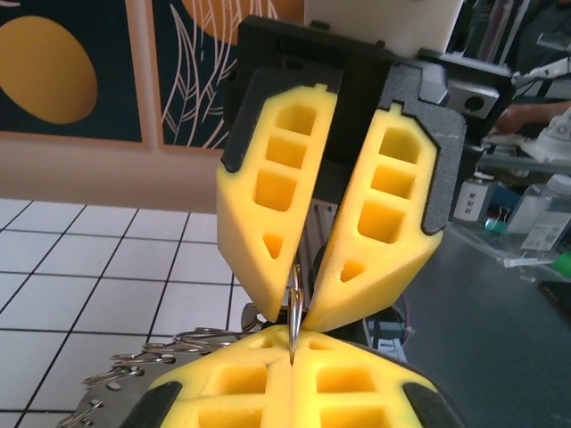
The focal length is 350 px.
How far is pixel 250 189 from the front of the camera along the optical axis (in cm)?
8.9

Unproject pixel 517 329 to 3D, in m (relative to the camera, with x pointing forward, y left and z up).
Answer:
(0.533, -0.357, -0.173)

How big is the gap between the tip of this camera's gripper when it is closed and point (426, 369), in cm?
44.3

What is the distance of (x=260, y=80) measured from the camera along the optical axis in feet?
0.338

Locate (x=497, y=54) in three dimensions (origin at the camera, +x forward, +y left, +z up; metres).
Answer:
(0.576, -0.352, 0.266)

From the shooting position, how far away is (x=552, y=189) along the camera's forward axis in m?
0.629

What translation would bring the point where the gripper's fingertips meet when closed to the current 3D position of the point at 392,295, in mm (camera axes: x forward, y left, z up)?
(4, -29, 12)

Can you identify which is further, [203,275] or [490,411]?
[203,275]

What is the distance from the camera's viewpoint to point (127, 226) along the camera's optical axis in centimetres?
64.5

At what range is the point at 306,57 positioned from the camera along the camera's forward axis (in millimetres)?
117

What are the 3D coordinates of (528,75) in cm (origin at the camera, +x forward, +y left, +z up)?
(61.7, -43.3, 24.9)

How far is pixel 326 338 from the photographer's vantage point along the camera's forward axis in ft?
0.268

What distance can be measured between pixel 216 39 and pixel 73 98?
29.0 centimetres

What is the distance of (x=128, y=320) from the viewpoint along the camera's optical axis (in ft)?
1.556

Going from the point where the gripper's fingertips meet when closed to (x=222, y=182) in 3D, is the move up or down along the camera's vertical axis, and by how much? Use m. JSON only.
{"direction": "up", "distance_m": 0.043}

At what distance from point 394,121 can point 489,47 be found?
0.621 meters

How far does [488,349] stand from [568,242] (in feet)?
1.318

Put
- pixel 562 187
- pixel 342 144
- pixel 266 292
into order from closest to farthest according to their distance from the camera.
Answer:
pixel 266 292 → pixel 342 144 → pixel 562 187

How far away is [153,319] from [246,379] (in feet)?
1.490

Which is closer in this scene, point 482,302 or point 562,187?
point 482,302

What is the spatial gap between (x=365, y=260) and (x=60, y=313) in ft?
1.694

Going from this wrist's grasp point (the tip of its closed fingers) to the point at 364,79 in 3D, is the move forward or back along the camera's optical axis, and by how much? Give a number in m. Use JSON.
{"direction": "forward", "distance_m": 0.024}

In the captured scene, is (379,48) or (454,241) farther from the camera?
(454,241)

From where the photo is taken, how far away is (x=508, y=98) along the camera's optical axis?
0.120 m

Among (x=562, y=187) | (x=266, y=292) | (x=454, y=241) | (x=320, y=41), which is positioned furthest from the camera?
(x=454, y=241)

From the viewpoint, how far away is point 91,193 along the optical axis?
739 mm

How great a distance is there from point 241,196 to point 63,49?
690mm
